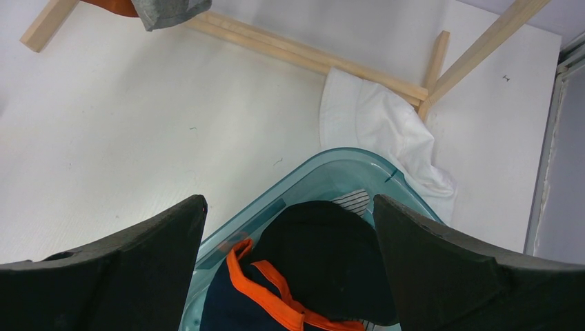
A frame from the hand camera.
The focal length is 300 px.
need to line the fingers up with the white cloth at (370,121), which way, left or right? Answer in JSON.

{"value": "right"}

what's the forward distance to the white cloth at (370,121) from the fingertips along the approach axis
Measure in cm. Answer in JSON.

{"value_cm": 23}

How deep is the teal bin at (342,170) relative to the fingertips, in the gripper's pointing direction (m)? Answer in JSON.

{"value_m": 0.14}

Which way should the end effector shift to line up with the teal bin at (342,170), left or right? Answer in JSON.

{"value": "right"}

